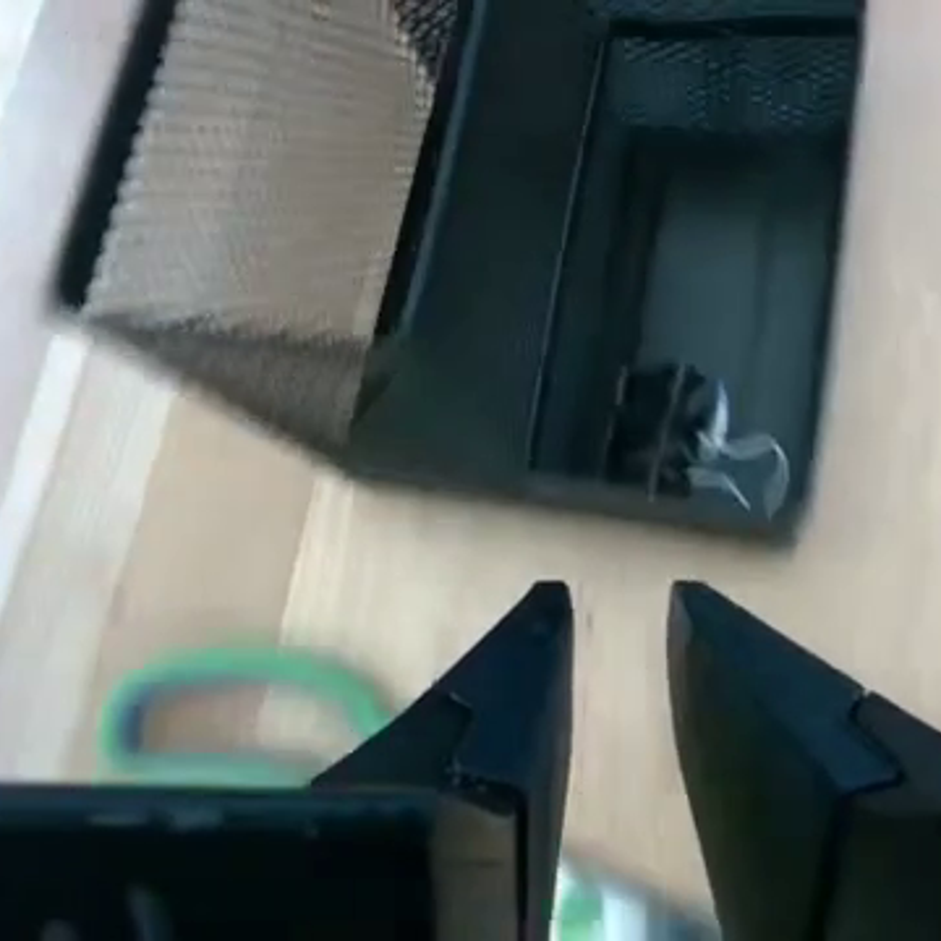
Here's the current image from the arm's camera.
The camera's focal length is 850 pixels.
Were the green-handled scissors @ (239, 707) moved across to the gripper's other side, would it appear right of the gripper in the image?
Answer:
yes
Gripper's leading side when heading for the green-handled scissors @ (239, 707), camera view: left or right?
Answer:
left
